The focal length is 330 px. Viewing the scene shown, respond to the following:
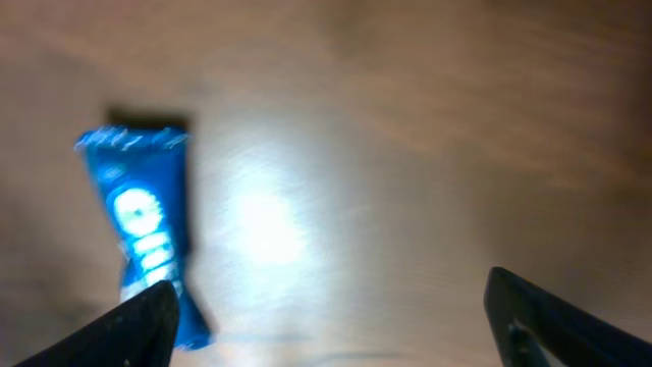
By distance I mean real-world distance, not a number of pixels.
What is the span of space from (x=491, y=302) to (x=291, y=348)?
0.771 ft

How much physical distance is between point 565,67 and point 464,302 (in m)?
0.179

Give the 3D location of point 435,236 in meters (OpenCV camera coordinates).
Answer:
(0.081, 0.039, 0.239)

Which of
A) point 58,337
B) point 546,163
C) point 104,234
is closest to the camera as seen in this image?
point 546,163

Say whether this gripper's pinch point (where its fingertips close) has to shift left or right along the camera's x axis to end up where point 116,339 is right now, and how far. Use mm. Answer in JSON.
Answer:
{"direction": "left", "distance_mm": 45}

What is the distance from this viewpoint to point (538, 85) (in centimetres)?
19.7

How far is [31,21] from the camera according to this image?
196mm

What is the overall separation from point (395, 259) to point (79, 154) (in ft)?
0.777

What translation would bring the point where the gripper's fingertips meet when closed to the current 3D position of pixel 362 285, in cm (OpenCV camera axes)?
(3.1, 4.6, 16.4)

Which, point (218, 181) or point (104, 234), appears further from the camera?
point (104, 234)

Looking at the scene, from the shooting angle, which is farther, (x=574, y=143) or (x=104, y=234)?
(x=104, y=234)

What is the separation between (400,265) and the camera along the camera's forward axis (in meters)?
0.250

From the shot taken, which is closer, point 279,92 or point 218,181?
point 279,92

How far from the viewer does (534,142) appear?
0.211 m

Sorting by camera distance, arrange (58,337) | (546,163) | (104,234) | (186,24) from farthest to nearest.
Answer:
(58,337), (104,234), (546,163), (186,24)

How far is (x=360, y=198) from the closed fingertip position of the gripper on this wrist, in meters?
0.140

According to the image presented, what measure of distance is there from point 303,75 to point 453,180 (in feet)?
0.397

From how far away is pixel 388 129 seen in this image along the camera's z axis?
8.33 inches

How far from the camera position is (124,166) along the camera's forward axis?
0.666ft

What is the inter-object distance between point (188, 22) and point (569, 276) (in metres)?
0.317

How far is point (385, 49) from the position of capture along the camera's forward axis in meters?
0.193

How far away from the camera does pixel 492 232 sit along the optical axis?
0.775ft

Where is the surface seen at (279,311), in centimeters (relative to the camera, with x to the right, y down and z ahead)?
(-3.6, 10.7, 27.3)

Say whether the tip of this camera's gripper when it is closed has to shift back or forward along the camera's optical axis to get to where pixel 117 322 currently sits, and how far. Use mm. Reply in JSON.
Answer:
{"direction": "back", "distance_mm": 22}

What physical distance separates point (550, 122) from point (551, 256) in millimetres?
102

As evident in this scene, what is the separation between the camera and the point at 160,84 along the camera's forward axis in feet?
0.677

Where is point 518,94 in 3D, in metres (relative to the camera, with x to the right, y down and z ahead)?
(0.119, -0.053, 0.200)
